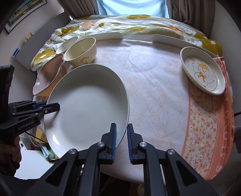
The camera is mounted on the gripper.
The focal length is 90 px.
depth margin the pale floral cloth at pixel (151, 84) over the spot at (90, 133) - 2.3 in
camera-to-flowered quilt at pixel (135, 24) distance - 25.0 in
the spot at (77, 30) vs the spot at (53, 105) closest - the spot at (53, 105)
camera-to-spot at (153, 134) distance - 6.5 in
